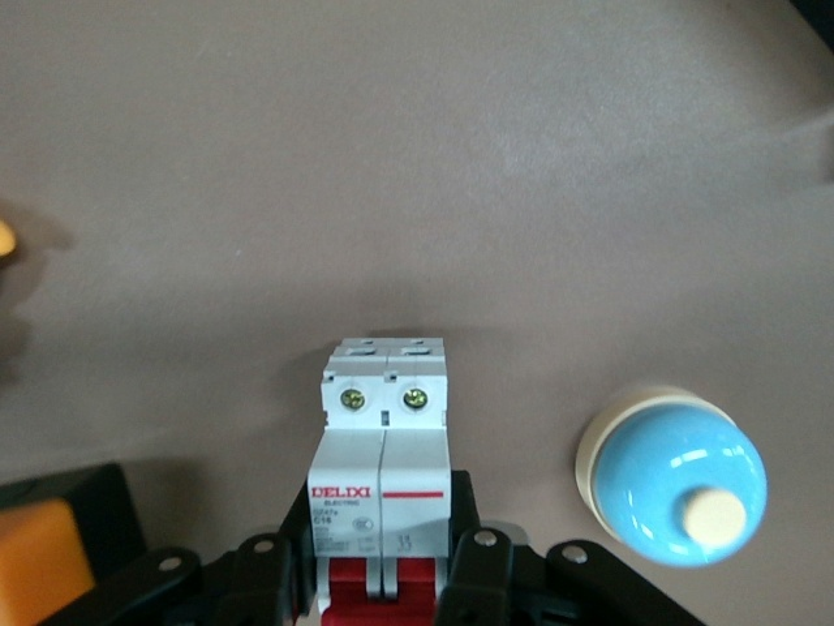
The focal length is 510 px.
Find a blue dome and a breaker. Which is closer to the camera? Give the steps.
Blue dome: at (673, 480), depth: about 16.6 cm
Breaker: at (383, 476), depth: about 12.4 cm
Depths: 12.4 < 16.6
Closer to the camera: breaker
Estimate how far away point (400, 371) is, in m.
0.14
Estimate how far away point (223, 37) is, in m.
0.18
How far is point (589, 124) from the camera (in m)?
0.18
